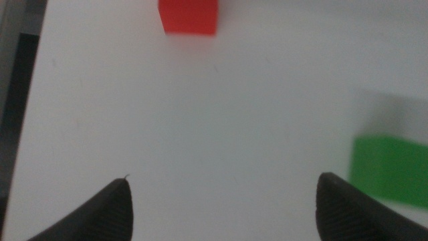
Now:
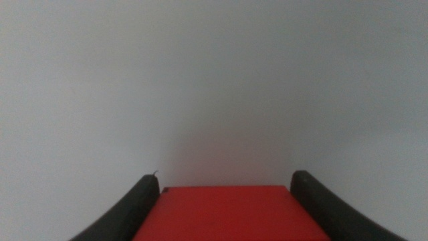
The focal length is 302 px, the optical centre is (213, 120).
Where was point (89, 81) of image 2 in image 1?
out of view
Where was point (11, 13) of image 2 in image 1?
out of view
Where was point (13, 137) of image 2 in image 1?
out of view
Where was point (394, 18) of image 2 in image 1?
out of view
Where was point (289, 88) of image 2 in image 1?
out of view
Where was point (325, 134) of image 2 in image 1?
out of view
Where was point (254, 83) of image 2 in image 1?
out of view
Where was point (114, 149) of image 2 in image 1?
out of view
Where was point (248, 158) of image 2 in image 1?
out of view
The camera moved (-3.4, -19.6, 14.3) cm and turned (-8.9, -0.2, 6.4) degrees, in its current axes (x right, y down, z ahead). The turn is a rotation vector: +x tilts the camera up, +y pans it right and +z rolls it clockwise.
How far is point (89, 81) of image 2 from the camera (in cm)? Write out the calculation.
Same point in image 1: out of view, so can't triangulate
Depth by eye: about 14.3 cm
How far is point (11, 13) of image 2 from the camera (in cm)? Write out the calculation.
Same point in image 1: out of view, so can't triangulate
Depth by eye: about 14.1 cm
